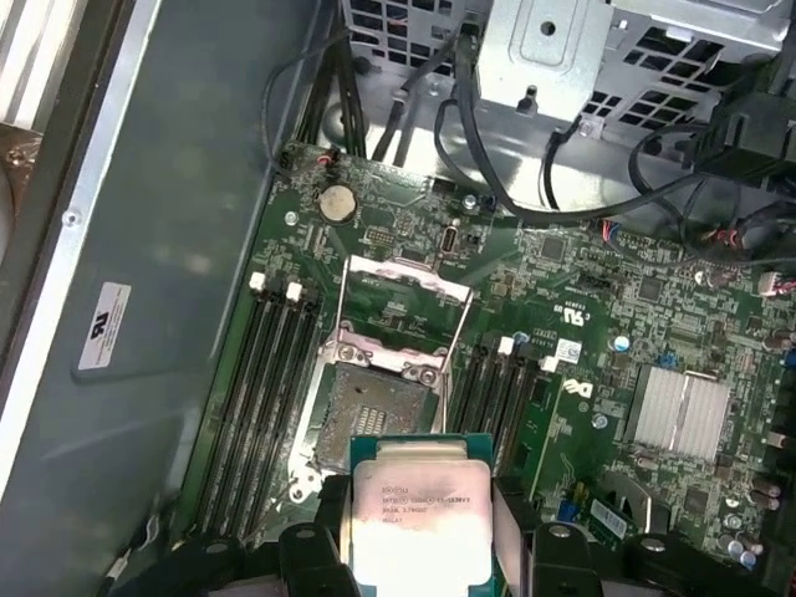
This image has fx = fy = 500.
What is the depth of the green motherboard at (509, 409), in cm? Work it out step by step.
Physical size ≈ 30.0 cm
Opposite edges: (227, 337), (758, 473)
Size in pixels = √((758 − 227)² + (473 − 337)²) = 548 px
Depth = focal length × physical size / size in pixels = 500 × 30.0 / 548 = 27.4 cm
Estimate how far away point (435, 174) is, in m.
0.291
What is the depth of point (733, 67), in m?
0.216
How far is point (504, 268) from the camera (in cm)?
27.5
